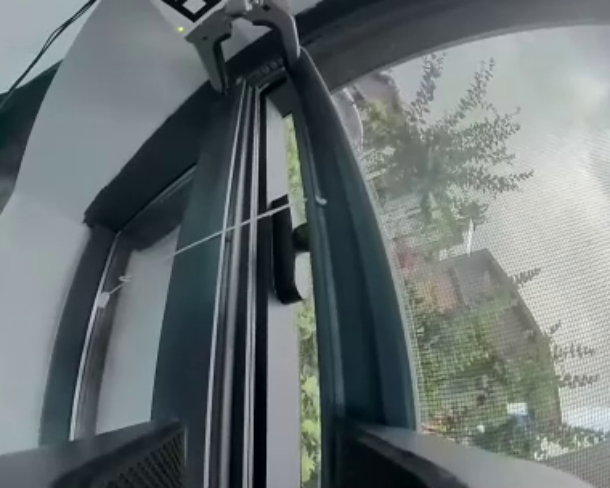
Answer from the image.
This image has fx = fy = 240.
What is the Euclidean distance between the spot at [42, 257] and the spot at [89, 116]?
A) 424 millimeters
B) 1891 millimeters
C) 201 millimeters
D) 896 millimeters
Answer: A
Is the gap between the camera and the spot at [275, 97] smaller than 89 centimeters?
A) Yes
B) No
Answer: A
